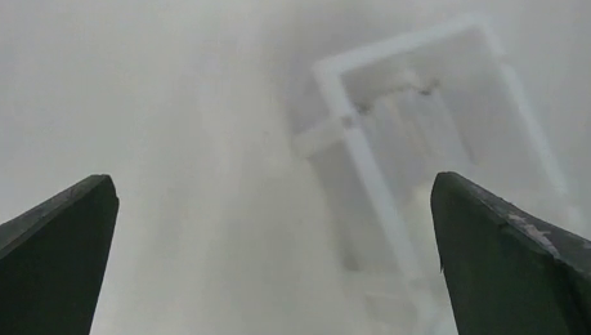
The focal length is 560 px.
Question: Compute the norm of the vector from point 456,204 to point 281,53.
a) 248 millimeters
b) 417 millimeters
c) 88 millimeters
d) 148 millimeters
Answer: a)

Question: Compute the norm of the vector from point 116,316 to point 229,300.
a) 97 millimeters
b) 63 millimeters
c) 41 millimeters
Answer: b)

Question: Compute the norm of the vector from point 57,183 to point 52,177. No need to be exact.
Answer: 5 millimeters

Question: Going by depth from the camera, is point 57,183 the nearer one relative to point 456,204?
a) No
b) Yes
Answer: a)

